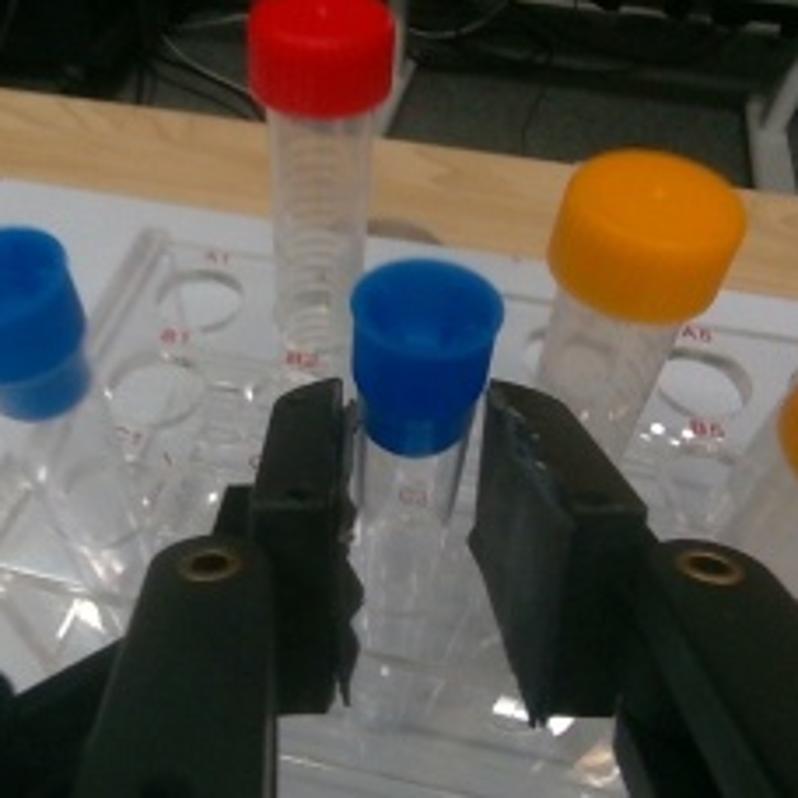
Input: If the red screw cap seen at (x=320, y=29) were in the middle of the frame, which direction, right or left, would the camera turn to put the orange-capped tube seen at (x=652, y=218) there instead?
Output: right
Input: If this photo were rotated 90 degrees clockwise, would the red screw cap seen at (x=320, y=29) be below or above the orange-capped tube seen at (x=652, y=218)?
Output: above
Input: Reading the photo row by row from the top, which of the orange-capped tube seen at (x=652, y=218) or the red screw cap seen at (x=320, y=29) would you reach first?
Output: the red screw cap
